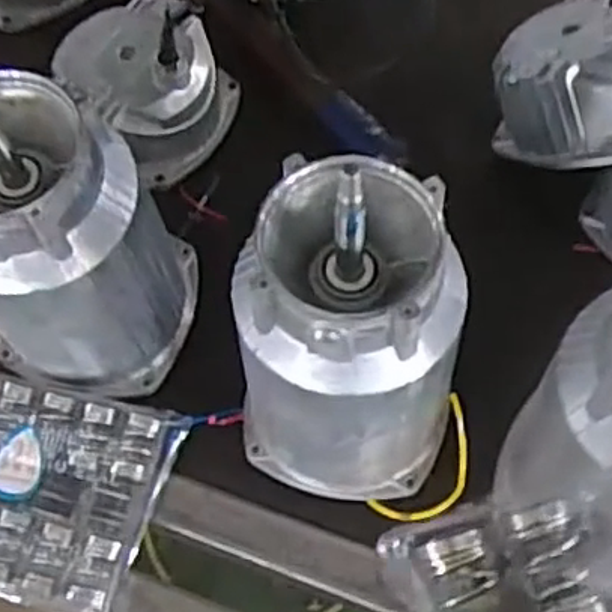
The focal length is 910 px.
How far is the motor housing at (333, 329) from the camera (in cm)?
50.0
